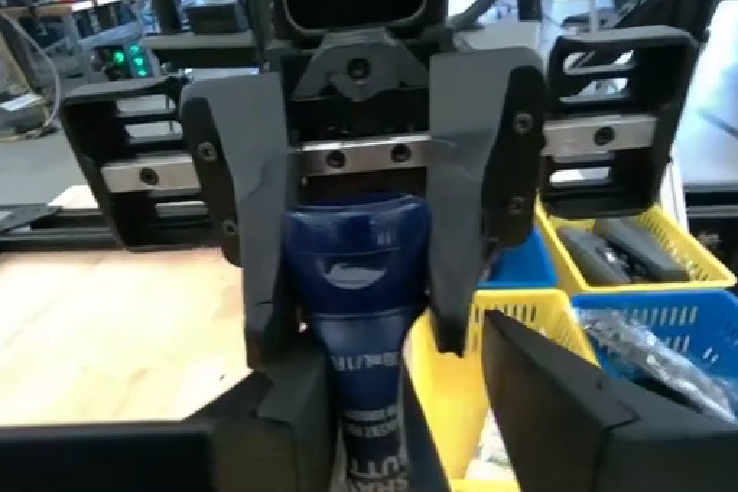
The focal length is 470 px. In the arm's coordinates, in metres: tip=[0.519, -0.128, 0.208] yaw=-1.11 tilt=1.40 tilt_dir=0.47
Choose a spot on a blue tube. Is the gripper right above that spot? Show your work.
Blue tube: pixel (354, 341)
Going straight down, the gripper lands at: (412, 327)
Gap right in the picture ≈ -0.012 m
Gap up in the picture ≈ -0.021 m
Picture right, in the arm's axes = (cos(yaw), sin(yaw)) = (cos(-1.11), sin(-1.11)) = (0.445, -0.896)
Picture up, in the arm's axes = (-sin(yaw), cos(yaw)) = (0.896, 0.445)
Move = gap right × picture right + gap up × picture up = -0.012 × (0.445, -0.896) + (-0.021) × (0.896, 0.445) = (-0.024, 0.001) m
New position = tip + move = (0.519, -0.128) + (-0.024, 0.001) = (0.495, -0.127) m
Distance to move = √((-0.024)² + 0.001²) = 0.024 m
Lined up (within 0.02 m)? 0.024 ≥ 0.02, so no
